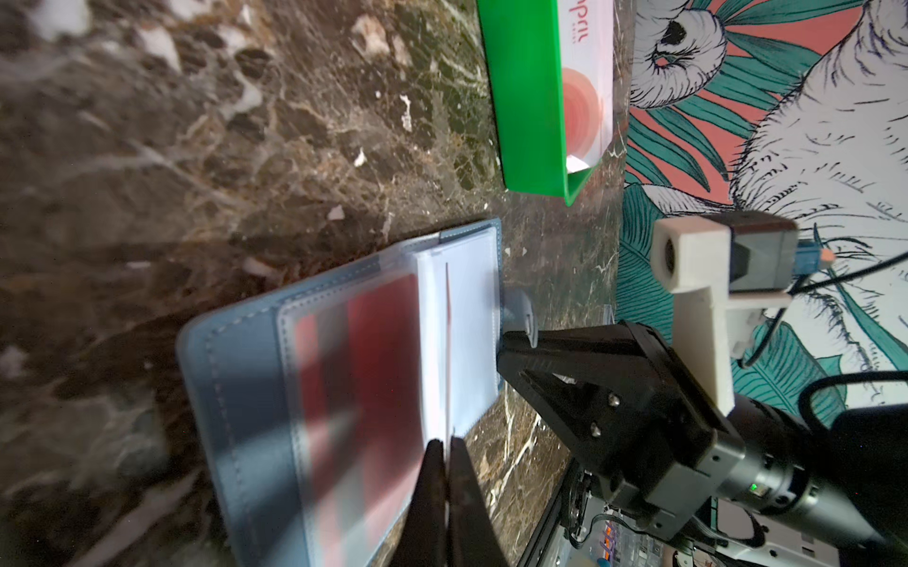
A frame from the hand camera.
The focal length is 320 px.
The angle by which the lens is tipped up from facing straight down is 56°.
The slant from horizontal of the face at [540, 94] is 78°.
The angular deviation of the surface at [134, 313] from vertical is 90°.
